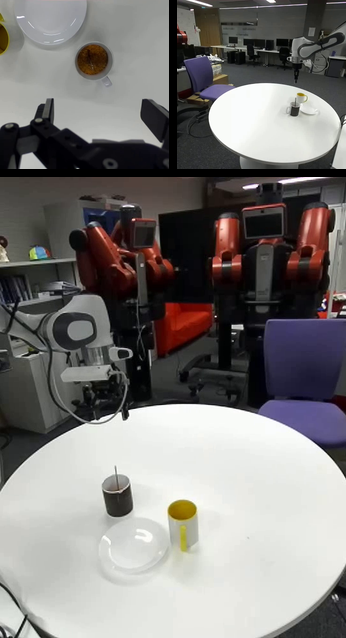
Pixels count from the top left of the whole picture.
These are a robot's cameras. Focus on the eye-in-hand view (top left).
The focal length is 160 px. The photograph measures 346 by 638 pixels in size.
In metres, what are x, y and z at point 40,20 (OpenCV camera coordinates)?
(-0.119, -0.172, 0.422)

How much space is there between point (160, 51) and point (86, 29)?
20.6cm

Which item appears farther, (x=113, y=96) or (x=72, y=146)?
(x=113, y=96)

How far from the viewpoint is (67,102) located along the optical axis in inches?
19.10

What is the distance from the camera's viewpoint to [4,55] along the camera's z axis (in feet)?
1.462

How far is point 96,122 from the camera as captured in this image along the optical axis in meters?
0.503

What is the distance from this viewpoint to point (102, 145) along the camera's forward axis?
0.085 metres

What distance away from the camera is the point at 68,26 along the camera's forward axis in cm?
43.0

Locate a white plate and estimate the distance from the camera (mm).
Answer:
(51, 20), 424 mm

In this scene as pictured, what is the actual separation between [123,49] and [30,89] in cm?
29.1

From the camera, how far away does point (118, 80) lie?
47.2cm

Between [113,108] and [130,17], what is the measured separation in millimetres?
253

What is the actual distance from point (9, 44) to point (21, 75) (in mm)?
131

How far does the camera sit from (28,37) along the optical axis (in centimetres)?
43.6

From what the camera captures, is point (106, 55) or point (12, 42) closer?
point (12, 42)

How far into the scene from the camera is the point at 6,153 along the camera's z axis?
0.077m

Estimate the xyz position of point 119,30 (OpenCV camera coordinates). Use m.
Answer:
(0.092, -0.143, 0.438)

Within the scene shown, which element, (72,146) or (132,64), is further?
(132,64)
